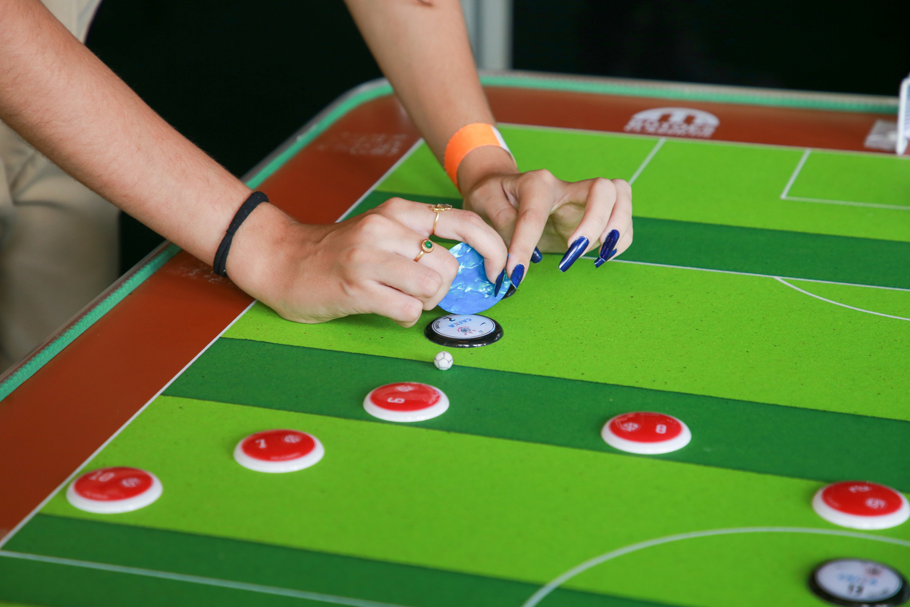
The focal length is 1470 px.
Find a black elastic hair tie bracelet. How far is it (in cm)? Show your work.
Location: (233, 231)
Edges: (214, 272), (256, 192)
Size in pixels = sqrt((256 - 214)^2 + (272 - 192)^2) = 90 px
Real size: about 5.9 cm
Depth = focal length * real size / size in pixels = 1470 * 5.9 / 90 = 96.4 cm
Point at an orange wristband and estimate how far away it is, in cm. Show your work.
Location: (469, 144)
Edges: (444, 163), (495, 127)
Size in pixels = sqrt((495 - 444)^2 + (163 - 127)^2) = 62 px
Real size: about 4.7 cm
Depth = focal length * real size / size in pixels = 1470 * 4.7 / 62 = 111.4 cm
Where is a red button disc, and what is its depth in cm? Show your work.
Location: (861, 498)
Edges: (822, 494), (901, 502)
Size in pixels = sqrt((901 - 822)^2 + (502 - 494)^2) = 79 px
Real size: about 4.1 cm
Depth = focal length * real size / size in pixels = 1470 * 4.1 / 79 = 76.3 cm
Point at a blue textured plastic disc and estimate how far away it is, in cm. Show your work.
Location: (472, 284)
Edges: (465, 243), (474, 313)
Size in pixels = sqrt((474 - 465)^2 + (313 - 243)^2) = 71 px
Real size: about 4.6 cm
Depth = focal length * real size / size in pixels = 1470 * 4.6 / 71 = 95.2 cm
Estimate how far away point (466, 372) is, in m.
0.882
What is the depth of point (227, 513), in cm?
76.5
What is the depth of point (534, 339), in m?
0.917
